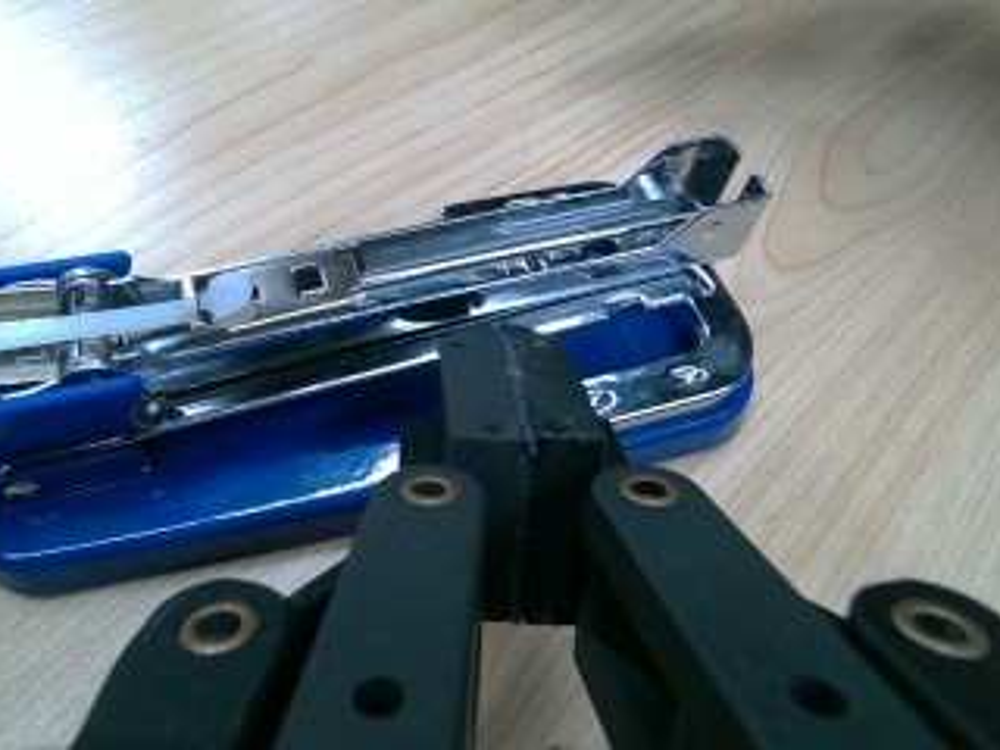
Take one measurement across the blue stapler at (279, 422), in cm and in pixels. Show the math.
Physical size ≈ 4.4 cm
Edges: (251, 263), (301, 543)
Size in the image = √((301 − 251)² + (543 − 263)²) = 284 px
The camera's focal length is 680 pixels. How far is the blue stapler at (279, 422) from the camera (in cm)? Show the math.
Distance from the camera = focal length × physical size ÷ size in the image = 680 × 4.4 ÷ 284 = 10.5 cm
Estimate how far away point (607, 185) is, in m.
0.122
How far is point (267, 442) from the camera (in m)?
0.109
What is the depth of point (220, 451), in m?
0.108
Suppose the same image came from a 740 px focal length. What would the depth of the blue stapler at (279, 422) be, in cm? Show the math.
Distance from the camera = focal length × physical size ÷ size in the image = 740 × 4.4 ÷ 284 = 11.5 cm
